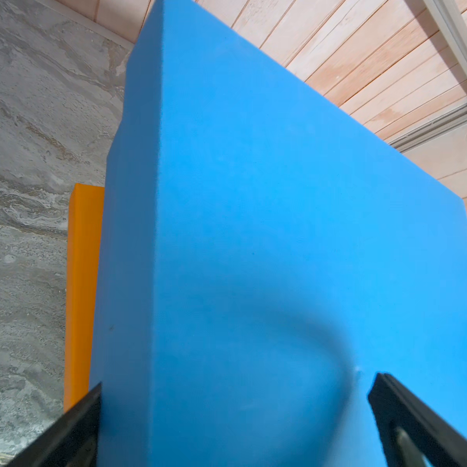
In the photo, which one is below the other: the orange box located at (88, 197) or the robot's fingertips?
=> The robot's fingertips.
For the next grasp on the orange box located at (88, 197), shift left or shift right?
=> Left.
